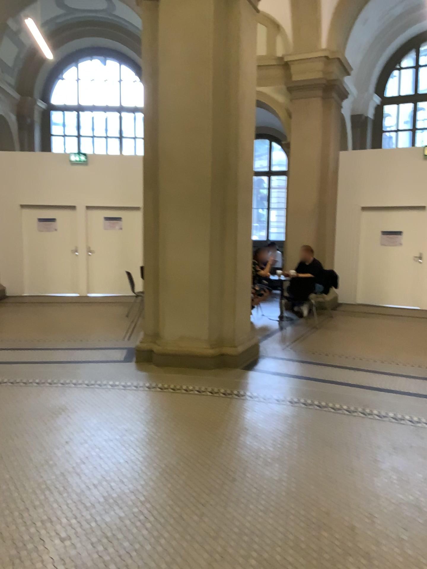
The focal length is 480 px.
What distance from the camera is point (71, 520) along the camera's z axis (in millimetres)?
2475

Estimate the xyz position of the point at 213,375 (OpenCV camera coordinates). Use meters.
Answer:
(-0.01, 0.96, 4.93)

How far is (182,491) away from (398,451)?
1557mm

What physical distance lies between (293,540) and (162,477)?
903 mm

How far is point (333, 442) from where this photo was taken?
135 inches

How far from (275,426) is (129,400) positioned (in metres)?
1.32

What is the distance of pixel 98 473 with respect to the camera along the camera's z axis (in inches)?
116

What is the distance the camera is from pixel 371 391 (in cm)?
452

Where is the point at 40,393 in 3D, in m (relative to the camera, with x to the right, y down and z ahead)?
(-1.58, 1.00, 4.32)

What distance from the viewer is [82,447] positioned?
3.30m

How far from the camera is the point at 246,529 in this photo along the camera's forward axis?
95.7 inches

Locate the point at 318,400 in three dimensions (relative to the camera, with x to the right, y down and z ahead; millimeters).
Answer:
(927, 1050, 4266)

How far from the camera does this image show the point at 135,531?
2.39 meters

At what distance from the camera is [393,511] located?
259 cm

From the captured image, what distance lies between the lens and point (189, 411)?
3951 mm
